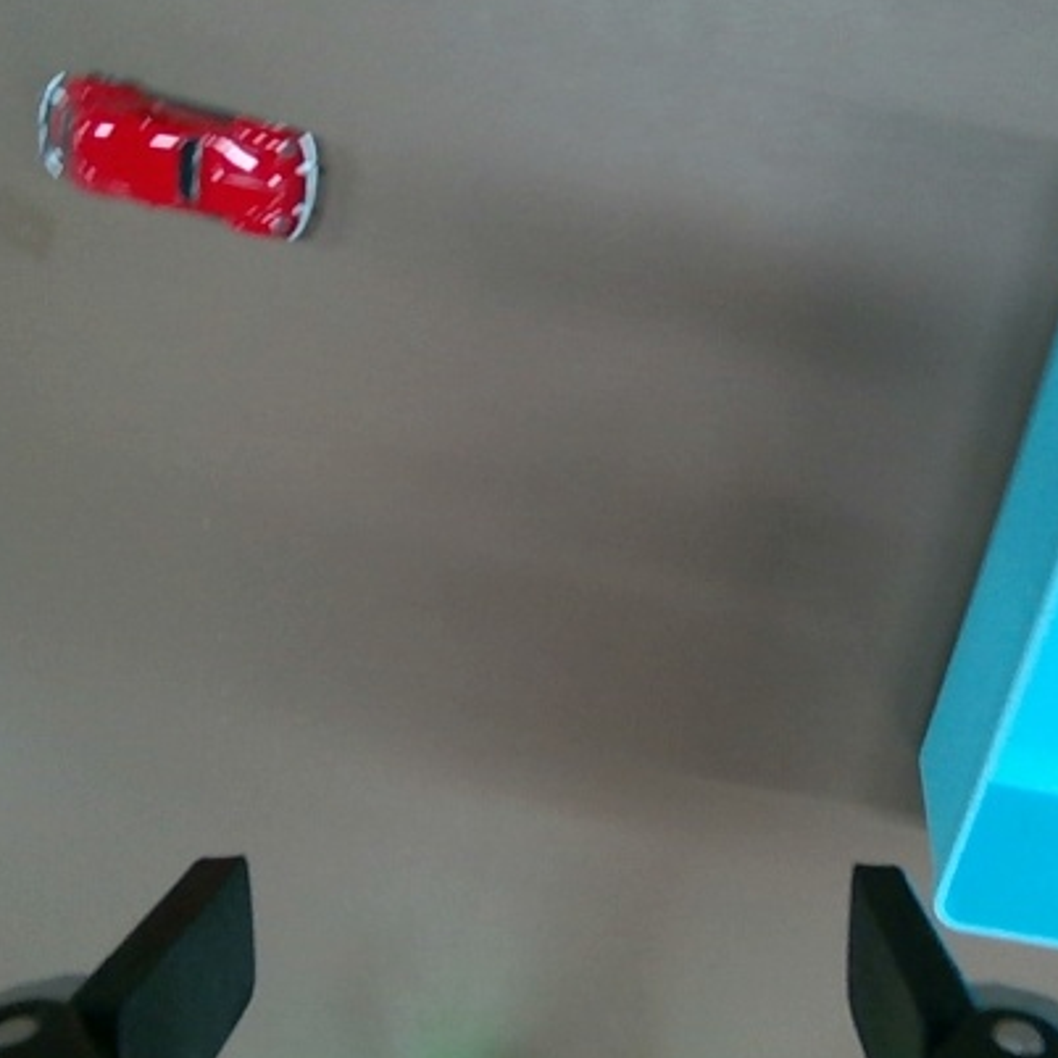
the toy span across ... 46 mm.
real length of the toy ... 122 mm.
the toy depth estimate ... 405 mm.
